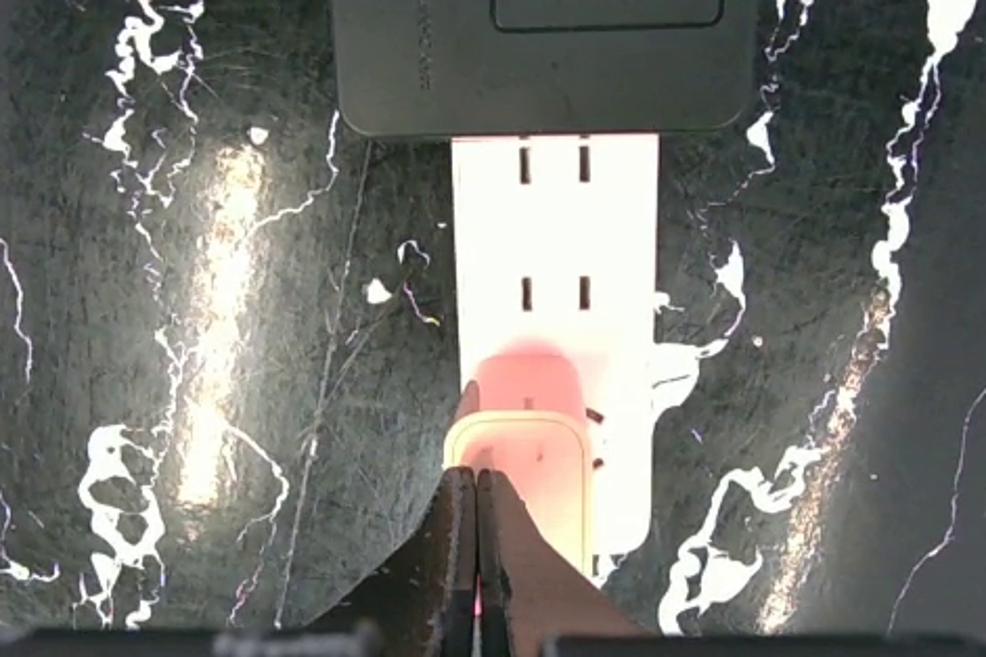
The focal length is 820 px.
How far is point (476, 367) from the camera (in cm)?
18.8
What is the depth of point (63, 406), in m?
0.229
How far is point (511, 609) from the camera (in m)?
0.085
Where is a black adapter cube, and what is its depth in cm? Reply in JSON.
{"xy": [511, 3], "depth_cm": 11.2}
